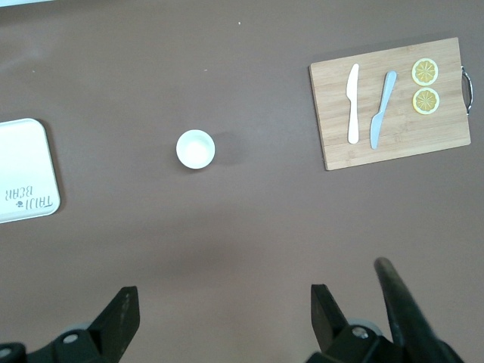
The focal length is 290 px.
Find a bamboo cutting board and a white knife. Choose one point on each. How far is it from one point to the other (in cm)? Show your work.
Bamboo cutting board: pixel (391, 102), depth ≈ 63.8 cm
White knife: pixel (352, 103), depth ≈ 63.6 cm
Offset in the image plane ≈ 8.6 cm
Depth offset = 63.8 - 63.6 = 0.2 cm
Straight-line distance = sqrt(offset in the image plane^2 + depth offset^2) = sqrt(8.6^2 + 0.2^2) = 8.6 cm
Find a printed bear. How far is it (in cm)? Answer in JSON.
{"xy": [20, 204], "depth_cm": 66.3}
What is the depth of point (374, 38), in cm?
63.9
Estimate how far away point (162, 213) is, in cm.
66.8
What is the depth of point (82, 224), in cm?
67.0
